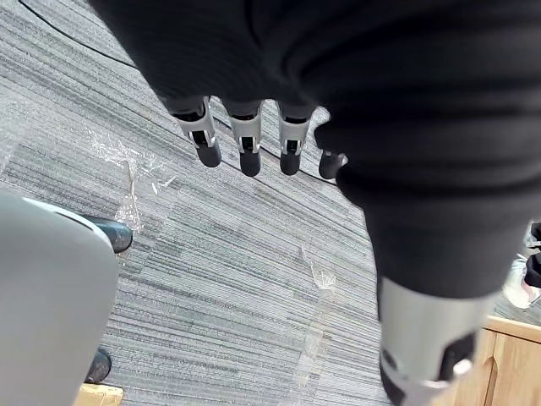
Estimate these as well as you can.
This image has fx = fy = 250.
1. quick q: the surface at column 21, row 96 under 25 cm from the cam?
No.
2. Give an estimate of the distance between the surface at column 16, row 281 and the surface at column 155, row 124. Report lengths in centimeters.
49.5
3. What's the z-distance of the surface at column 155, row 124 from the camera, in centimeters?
58.3
